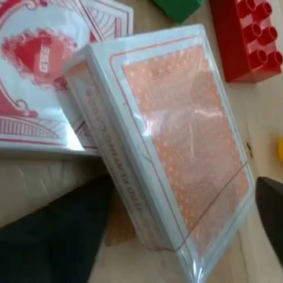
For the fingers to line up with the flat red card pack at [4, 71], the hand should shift 5.7 centimetres to the left.
